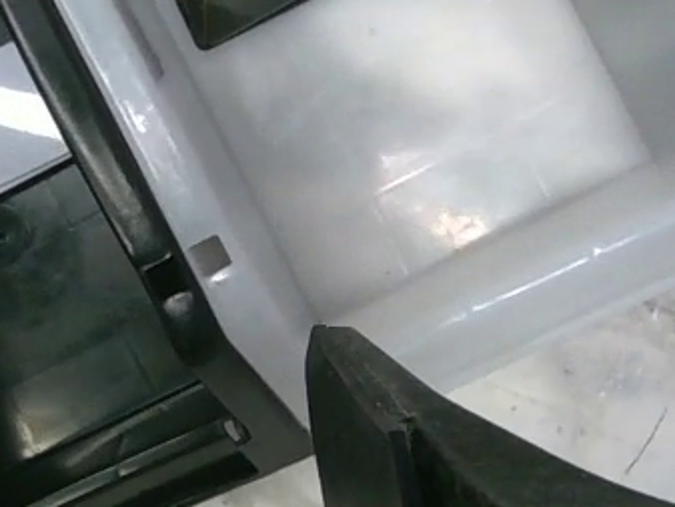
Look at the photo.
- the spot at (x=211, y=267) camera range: 6.6 in
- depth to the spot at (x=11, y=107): 9.2 in
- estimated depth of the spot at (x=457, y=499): 3.1 in
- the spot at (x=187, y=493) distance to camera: 8.5 in
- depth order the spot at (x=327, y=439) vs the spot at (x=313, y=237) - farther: the spot at (x=313, y=237)
